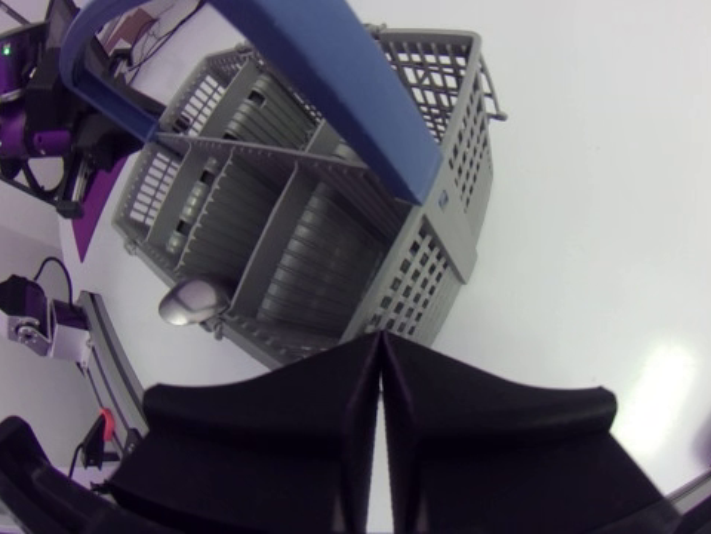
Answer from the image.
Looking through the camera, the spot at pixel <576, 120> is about 19.6cm away.
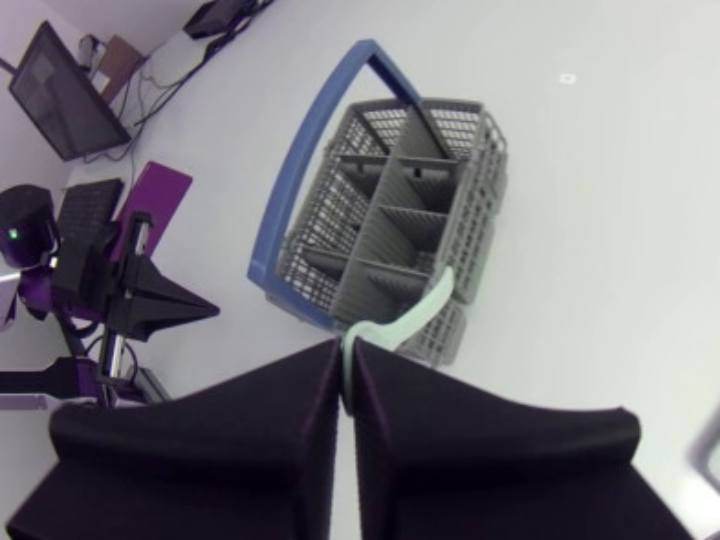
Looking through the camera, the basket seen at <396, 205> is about 37.3cm away.
